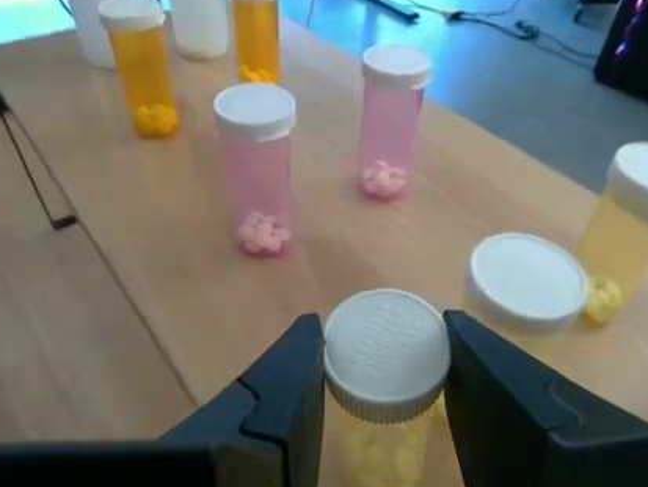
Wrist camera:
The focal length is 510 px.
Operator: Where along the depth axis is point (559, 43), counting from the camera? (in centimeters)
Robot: Roughly 277.2 cm from the viewpoint.
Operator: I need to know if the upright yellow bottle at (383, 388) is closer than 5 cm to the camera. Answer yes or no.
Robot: No.
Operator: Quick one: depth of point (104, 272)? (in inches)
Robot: Around 15.3 in.
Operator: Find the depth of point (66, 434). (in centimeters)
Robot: Roughly 29.7 cm from the viewpoint.
